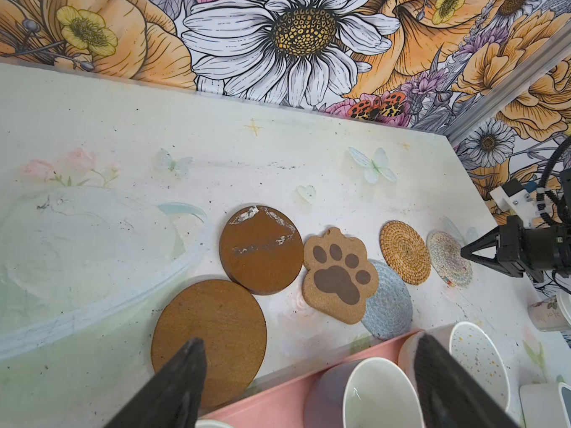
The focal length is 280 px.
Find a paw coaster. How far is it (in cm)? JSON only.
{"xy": [340, 275], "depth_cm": 39.8}
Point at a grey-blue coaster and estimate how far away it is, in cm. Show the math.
Location: (390, 309)
Edge pixels: (384, 340), (393, 270)
Apparent size = √((393 - 384)² + (340 - 270)²) = 71 px
True size ≈ 9.9 cm
Distance from the camera = focal length · true size / apparent size = 280 · 9.9 / 71 = 39.0 cm
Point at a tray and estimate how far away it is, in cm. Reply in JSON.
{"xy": [278, 399], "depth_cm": 28.9}
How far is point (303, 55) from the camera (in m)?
0.478
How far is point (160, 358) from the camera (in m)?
0.257
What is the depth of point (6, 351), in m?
0.223
